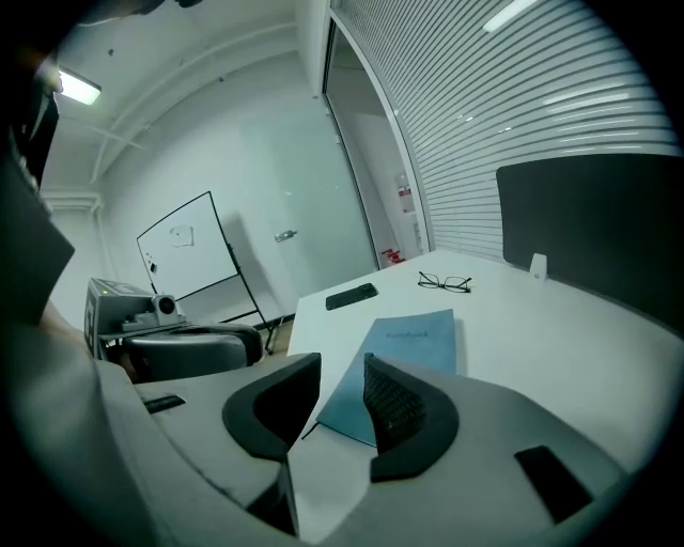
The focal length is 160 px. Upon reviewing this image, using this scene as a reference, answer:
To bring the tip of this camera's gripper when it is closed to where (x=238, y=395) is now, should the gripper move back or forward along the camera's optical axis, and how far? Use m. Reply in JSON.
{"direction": "back", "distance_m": 0.058}

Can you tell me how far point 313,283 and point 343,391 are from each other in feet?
4.79

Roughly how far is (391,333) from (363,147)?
199.5 centimetres

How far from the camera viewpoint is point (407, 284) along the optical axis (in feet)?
1.39

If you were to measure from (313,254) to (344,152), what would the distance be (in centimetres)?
103.6

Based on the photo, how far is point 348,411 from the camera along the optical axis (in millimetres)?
153

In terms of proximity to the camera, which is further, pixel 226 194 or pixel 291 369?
pixel 226 194

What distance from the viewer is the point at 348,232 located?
1.53 metres

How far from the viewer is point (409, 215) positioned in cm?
164.5

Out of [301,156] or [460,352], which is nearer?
[460,352]

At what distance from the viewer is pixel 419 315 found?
0.26 metres

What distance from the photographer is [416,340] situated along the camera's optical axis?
21.7 centimetres

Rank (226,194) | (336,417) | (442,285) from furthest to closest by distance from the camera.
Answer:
(226,194) → (442,285) → (336,417)

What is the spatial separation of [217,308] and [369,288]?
1994 millimetres

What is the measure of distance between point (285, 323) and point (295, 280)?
0.69 meters

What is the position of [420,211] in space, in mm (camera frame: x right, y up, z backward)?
(339, 262, -642)

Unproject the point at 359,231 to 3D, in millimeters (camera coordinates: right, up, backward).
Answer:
(166, 388, -1550)

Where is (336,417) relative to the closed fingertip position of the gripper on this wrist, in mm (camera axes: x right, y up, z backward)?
(-1, -118, -44)

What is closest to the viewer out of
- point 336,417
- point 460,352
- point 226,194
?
point 336,417

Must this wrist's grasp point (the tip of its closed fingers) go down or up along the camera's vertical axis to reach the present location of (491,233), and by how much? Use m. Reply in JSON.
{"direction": "up", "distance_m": 0.164}

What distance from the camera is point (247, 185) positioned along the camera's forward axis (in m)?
1.46

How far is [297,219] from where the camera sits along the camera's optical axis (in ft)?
4.69

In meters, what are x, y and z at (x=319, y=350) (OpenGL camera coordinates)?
(-0.045, -0.152, -0.286)

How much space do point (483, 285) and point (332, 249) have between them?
1346 mm

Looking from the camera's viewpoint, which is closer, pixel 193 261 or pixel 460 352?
pixel 460 352

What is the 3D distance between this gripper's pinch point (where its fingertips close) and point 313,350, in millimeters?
215

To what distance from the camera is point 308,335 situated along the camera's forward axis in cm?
34.1
